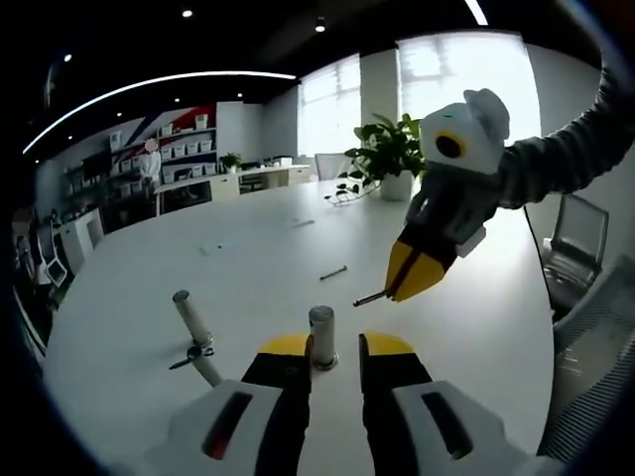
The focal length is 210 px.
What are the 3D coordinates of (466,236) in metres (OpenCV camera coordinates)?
(0.109, -0.004, 0.142)

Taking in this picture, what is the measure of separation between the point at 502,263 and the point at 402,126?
2.052 feet

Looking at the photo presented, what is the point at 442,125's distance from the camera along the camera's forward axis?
125 millimetres

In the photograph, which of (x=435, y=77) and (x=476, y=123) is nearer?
(x=476, y=123)

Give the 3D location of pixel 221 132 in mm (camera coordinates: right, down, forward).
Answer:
(-2656, -2690, 4136)

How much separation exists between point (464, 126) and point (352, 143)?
3319 mm

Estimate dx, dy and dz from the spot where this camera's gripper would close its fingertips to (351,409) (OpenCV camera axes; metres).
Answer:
(0.014, 0.076, 0.013)

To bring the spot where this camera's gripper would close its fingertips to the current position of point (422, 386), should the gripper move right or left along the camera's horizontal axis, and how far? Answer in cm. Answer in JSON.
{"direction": "right", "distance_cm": 2.8}

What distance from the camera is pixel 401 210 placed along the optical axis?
2.190ft

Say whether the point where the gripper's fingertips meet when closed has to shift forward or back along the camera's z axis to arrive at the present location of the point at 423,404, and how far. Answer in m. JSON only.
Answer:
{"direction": "back", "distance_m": 0.069}

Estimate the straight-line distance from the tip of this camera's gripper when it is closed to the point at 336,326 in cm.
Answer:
11.0

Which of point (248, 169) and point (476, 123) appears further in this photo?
point (248, 169)

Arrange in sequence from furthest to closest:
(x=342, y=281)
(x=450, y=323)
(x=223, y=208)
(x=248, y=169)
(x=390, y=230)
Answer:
1. (x=248, y=169)
2. (x=223, y=208)
3. (x=390, y=230)
4. (x=342, y=281)
5. (x=450, y=323)

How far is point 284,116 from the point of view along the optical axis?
4186 mm

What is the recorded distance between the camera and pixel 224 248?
0.406 m

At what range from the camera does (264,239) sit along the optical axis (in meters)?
0.450

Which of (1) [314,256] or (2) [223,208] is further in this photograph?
(2) [223,208]

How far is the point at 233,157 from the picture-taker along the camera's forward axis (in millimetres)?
2778

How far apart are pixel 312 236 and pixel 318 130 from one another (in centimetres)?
372.2

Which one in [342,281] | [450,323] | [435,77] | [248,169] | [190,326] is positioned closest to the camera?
[190,326]

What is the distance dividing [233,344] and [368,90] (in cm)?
318.9

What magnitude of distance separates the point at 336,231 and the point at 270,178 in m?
3.277

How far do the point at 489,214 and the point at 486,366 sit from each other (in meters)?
0.153

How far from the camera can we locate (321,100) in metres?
3.290

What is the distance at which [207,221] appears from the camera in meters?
0.587

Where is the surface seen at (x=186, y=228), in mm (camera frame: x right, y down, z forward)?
(-442, -42, 533)

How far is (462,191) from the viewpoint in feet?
0.517
